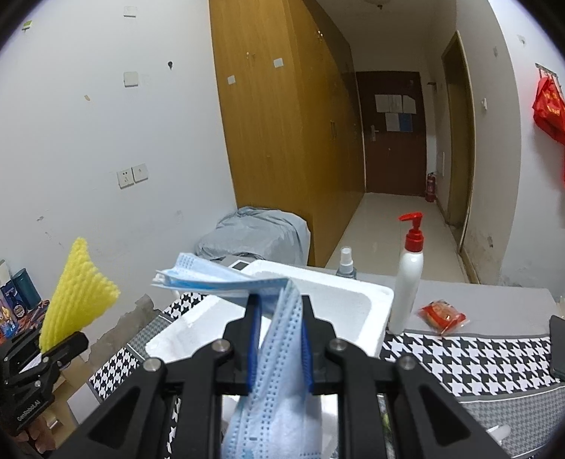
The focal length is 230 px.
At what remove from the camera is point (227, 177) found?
158.3 cm

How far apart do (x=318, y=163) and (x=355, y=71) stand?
2.642m

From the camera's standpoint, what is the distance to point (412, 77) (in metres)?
2.524

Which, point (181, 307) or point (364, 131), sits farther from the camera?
point (364, 131)

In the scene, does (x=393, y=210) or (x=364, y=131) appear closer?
(x=393, y=210)

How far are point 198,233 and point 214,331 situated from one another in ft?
4.140

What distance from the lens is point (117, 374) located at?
0.897 feet

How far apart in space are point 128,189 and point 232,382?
1163 mm

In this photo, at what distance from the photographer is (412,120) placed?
2.839m

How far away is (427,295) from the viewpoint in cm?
38.3

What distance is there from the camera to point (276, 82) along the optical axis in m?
1.186

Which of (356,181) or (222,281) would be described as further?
(356,181)

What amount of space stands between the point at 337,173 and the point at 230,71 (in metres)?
1.277

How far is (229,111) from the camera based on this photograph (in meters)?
1.404

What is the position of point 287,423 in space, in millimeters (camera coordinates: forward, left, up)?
(66, -3, -76)

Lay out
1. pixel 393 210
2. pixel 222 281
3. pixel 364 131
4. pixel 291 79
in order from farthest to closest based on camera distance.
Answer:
1. pixel 364 131
2. pixel 393 210
3. pixel 291 79
4. pixel 222 281

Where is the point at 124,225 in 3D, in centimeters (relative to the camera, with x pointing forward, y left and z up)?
(92.6, 77.0, 2.8)

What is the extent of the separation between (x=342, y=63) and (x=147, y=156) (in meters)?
2.486

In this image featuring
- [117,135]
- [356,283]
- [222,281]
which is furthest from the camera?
[117,135]

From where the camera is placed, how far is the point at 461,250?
1.627 metres

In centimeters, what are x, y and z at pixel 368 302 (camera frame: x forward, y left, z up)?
(19.7, -8.1, -6.8)

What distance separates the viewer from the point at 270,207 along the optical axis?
1.588 metres

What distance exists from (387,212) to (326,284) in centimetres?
292.3
